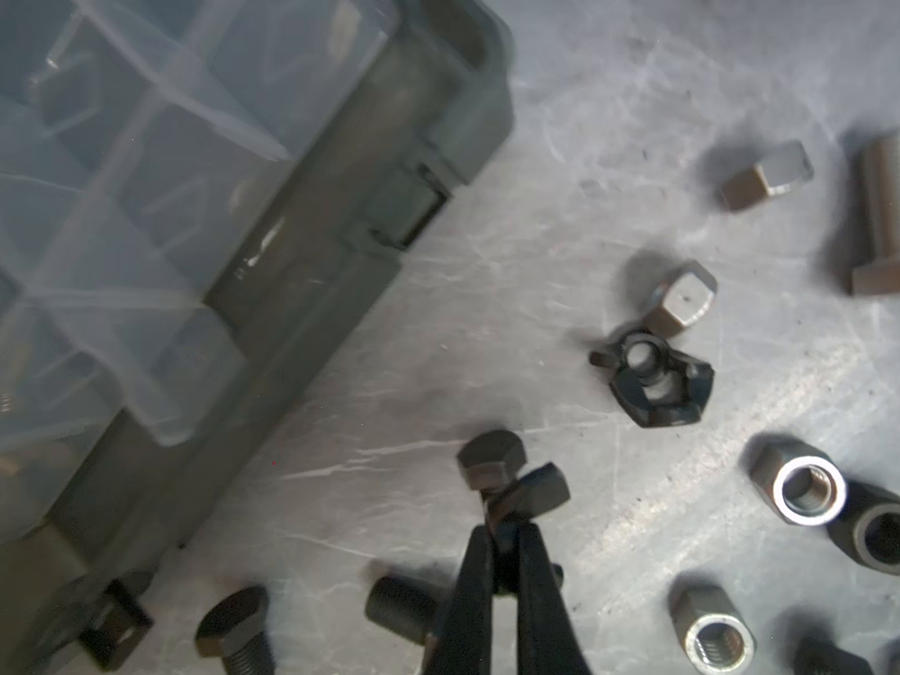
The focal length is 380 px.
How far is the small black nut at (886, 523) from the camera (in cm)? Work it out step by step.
Real span ≈ 2.4 cm
Edge pixels: (865, 566), (899, 497)
Span in pixels = √((899 - 865)² + (566 - 497)²) = 77 px
Depth = focal length × real span / span in pixels = 380 × 2.4 / 77 = 11.8 cm
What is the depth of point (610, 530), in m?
0.15
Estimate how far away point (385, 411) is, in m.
0.16
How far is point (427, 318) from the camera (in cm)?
15.9
